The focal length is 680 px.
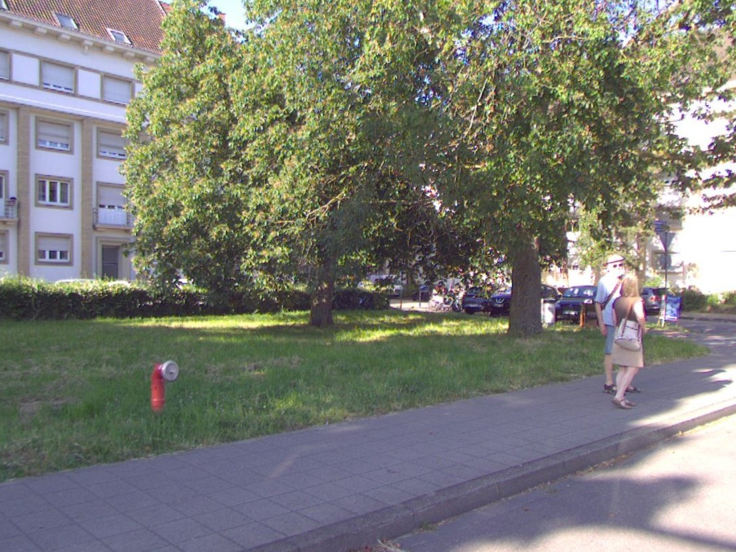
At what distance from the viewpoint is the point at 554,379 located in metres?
10.1

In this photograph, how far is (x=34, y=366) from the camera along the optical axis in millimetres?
9703

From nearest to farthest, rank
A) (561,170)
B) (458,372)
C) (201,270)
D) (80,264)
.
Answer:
1. (458,372)
2. (561,170)
3. (201,270)
4. (80,264)

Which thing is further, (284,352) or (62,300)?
(62,300)

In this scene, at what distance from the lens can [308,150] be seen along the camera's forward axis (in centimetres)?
1337

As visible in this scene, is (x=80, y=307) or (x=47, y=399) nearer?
(x=47, y=399)

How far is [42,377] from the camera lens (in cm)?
870

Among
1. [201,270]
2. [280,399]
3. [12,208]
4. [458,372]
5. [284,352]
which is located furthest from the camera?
[12,208]

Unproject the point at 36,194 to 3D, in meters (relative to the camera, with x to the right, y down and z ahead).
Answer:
(-18.38, -4.39, 36.14)

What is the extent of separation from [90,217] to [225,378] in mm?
32854

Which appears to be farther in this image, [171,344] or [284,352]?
[171,344]

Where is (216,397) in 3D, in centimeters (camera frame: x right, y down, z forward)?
(-165, 127, 721)

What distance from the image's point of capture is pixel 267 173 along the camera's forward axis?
60.9 ft

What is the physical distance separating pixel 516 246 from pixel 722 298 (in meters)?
37.9

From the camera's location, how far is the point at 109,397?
7.35 metres

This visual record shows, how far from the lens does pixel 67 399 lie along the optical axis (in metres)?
6.99

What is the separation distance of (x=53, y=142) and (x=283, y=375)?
3834 centimetres

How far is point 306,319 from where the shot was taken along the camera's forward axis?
73.7ft

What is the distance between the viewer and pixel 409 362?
1039 centimetres

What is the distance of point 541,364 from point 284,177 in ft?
25.2

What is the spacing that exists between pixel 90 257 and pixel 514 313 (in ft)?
94.8

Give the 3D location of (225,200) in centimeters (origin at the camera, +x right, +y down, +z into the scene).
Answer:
(-342, -174, 1615)

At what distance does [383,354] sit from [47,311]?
13949mm
